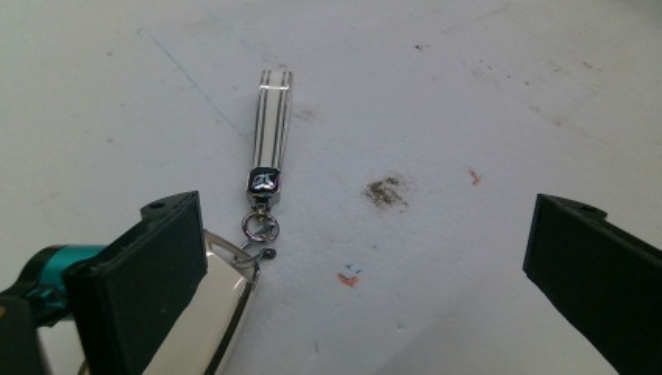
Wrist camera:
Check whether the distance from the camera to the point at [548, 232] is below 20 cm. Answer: yes
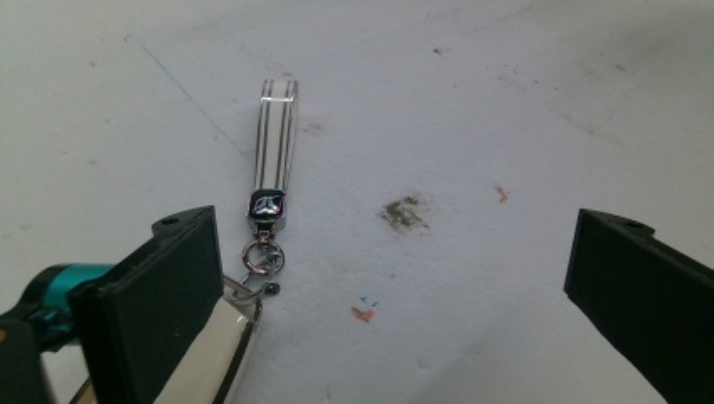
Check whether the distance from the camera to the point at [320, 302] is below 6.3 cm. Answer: no
